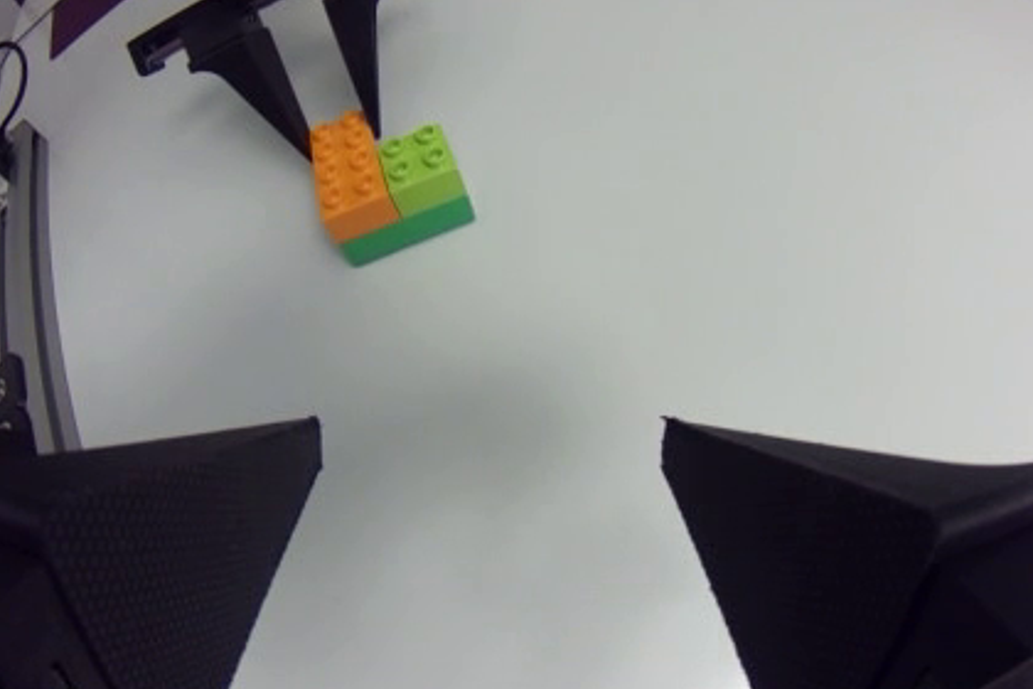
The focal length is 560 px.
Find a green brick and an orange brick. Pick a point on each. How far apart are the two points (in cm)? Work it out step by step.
Green brick: pixel (441, 217), depth: about 25.6 cm
Orange brick: pixel (350, 178), depth: about 24.2 cm
Difference in the image plane: about 4.3 cm
Depth difference = 25.6 - 24.2 = 1.4 cm
Distance = sqrt(difference in the image plane^2 + depth difference^2) = sqrt(4.3^2 + 1.4^2) = 4.5 cm
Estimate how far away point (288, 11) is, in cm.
38.6
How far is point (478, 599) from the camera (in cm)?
19.4
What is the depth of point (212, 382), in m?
0.252
